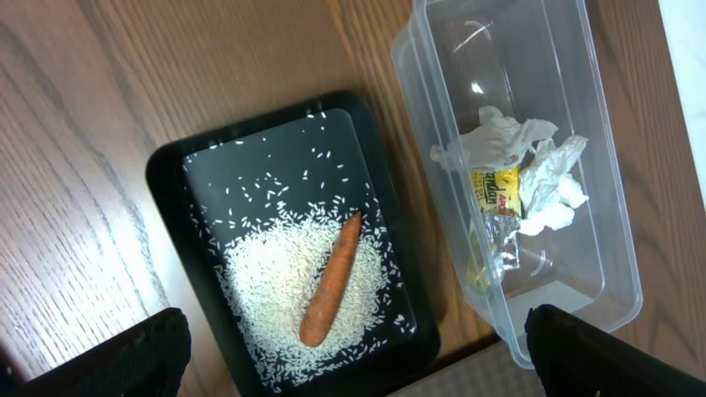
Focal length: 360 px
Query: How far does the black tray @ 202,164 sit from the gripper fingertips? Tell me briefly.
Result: About 26.8 cm straight-line.
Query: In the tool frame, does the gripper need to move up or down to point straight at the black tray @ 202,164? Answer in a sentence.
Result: Move down.
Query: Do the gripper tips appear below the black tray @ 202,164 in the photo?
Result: Yes.
